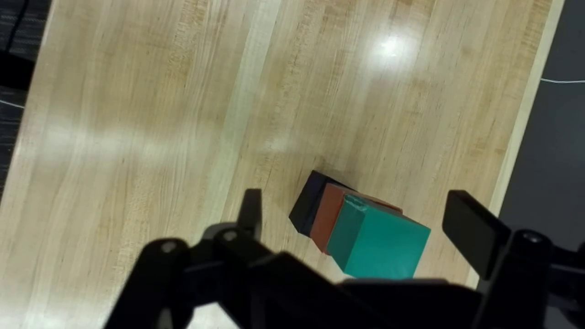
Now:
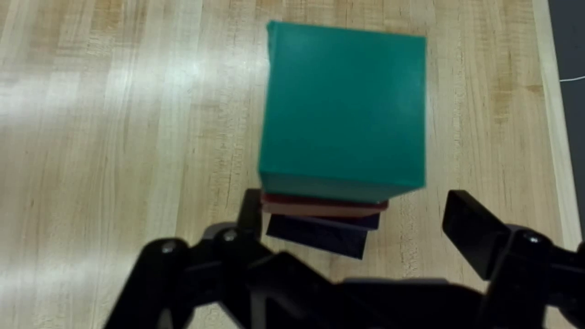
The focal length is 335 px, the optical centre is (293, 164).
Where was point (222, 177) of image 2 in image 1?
[265, 170]
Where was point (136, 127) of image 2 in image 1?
[207, 118]
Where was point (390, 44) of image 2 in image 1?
[416, 231]
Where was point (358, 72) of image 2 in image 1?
[399, 241]
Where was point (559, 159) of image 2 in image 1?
[494, 205]
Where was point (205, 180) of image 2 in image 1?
[252, 170]
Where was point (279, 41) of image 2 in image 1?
[369, 221]
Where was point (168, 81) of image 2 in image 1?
[237, 84]
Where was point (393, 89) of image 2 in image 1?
[410, 251]
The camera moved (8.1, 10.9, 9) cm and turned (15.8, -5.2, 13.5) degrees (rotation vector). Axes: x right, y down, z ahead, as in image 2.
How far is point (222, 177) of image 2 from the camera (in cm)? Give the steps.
Same point in image 1: (265, 170)
Lens distortion: small
Corrected for the turn = (265, 170) rotated by (-15.8, 5.2, -13.5) degrees = (308, 267)
Shift in y = 267 - 177 = 90 px
Pixels from centre = 267 - 164 = 103 px
Depth = (focal length * move down - pixels from centre * move ahead) / shift = (335 * 10.9 - 103 * 9) / 90 = (3651.5 - 927) / 90 = 2724.5 / 90 = 30.3 cm
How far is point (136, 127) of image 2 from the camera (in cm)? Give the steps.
Same point in image 1: (207, 118)
Lens distortion: small
Corrected for the turn = (207, 118) rotated by (-15.8, 5.2, -13.5) degrees = (241, 228)
Shift in x = 241 - 136 = 105 px
Pixels from centre = 241 - 293 = -52 px
Depth = (focal length * move right - pixels from centre * move ahead) / shift = (335 * 8.1 - (-52) * 9) / 105 = (2713.5 - (-468)) / 105 = 3181.5 / 105 = 30.3 cm
